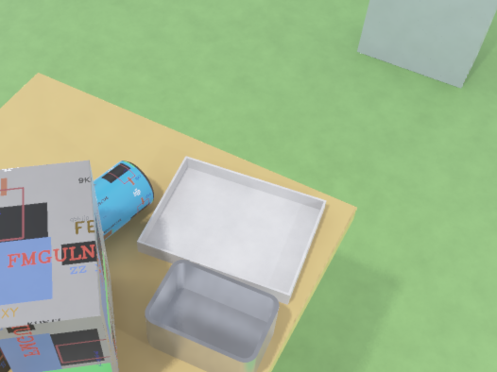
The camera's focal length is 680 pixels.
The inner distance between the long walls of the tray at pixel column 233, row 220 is 145 mm.
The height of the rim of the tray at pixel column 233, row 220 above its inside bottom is 19 mm.
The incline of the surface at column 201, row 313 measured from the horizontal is 0°.
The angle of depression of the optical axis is 50°.
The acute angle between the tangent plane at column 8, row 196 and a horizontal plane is 0°.
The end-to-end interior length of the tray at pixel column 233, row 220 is 189 mm.
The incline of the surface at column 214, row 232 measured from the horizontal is 0°.
